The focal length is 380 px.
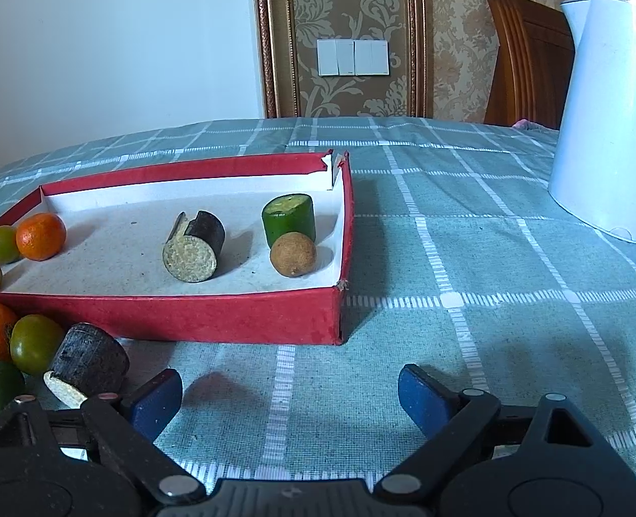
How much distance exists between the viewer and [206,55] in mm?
787

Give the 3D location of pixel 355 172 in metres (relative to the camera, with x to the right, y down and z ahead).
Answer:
(0.040, -0.089, 0.383)

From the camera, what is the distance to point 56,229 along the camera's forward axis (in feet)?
0.830

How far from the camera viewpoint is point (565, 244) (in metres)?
0.258

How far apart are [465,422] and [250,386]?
0.108 meters

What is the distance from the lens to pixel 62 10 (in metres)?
0.614

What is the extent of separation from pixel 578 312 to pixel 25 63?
1138 millimetres

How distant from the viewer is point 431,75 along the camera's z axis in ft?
2.920

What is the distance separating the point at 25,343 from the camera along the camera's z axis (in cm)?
14.2

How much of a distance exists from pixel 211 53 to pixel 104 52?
10.49 inches

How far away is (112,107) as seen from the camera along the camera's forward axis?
78.7 centimetres

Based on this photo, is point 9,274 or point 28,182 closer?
point 9,274

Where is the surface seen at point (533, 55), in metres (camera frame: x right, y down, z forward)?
(0.606, -0.570, 0.818)

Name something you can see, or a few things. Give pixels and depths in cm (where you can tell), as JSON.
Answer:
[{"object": "green checked tablecloth", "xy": [497, 275], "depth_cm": 22.6}, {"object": "white kettle", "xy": [623, 114]}, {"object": "wooden chair", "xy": [521, 57], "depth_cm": 80.9}, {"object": "green tomato", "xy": [34, 344], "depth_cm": 14.4}, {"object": "red tray", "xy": [213, 315], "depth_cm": 16.5}, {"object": "round brown fruit", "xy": [293, 254], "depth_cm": 21.3}]

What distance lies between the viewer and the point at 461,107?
97.6cm

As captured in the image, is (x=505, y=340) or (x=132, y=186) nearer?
(x=505, y=340)

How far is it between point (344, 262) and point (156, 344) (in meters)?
0.105

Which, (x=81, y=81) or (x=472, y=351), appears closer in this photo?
(x=472, y=351)
